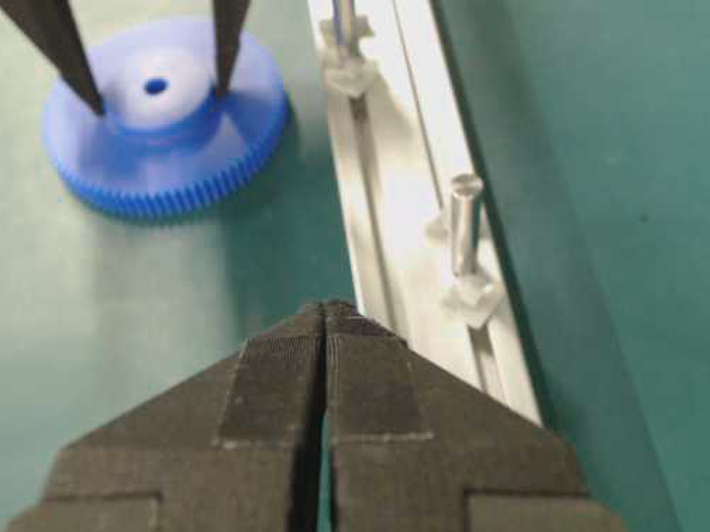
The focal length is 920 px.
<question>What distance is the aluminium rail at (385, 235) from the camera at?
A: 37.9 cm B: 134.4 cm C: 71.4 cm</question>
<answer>A</answer>
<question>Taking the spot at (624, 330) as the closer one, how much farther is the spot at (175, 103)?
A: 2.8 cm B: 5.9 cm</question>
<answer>B</answer>
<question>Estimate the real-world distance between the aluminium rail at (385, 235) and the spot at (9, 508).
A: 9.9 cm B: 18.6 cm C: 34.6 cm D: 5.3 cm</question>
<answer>B</answer>
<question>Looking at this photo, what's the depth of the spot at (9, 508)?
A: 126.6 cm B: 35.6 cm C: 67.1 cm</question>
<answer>B</answer>
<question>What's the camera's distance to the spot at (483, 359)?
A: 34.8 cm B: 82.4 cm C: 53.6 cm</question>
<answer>A</answer>
